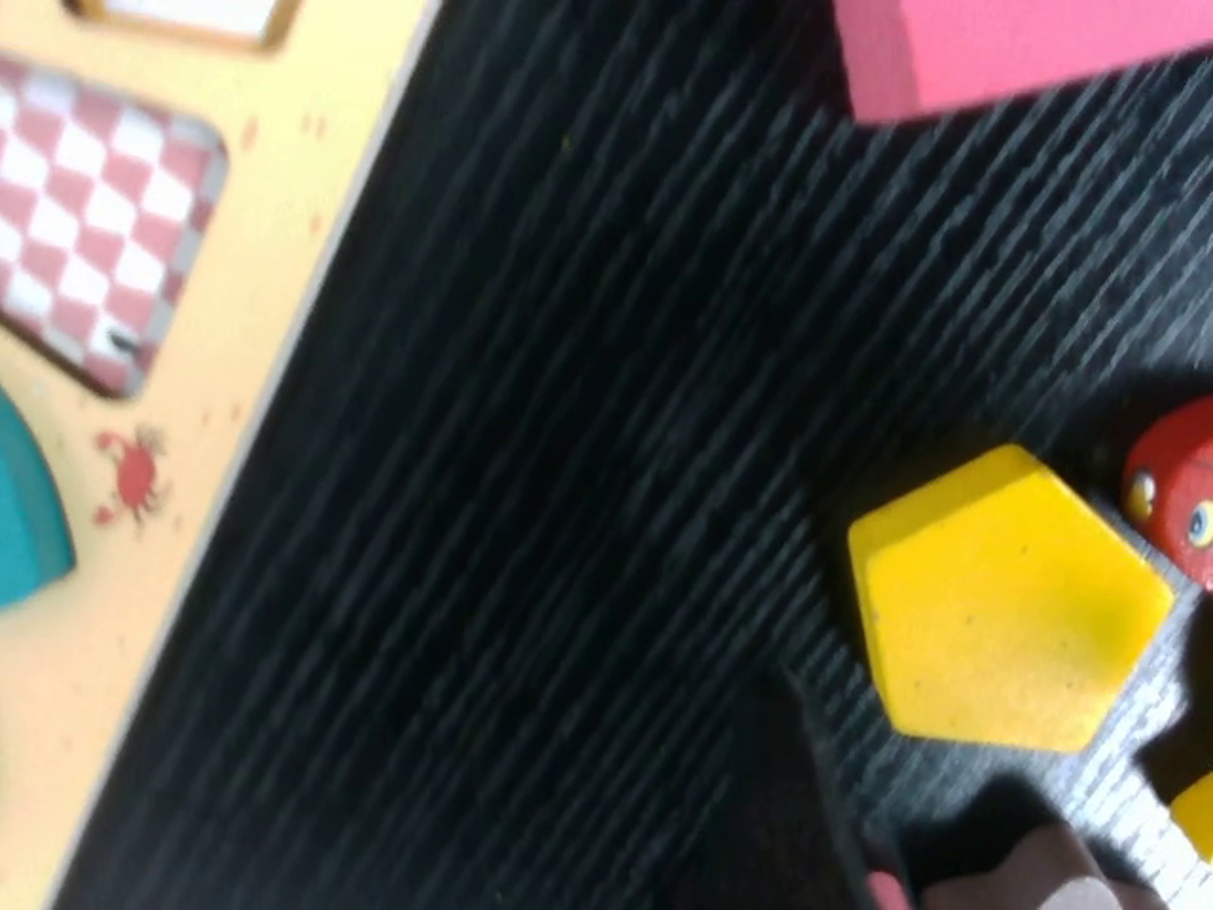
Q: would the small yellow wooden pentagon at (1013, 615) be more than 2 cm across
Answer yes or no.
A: Yes.
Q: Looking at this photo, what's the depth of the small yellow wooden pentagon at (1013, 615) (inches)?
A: 5.2 in.
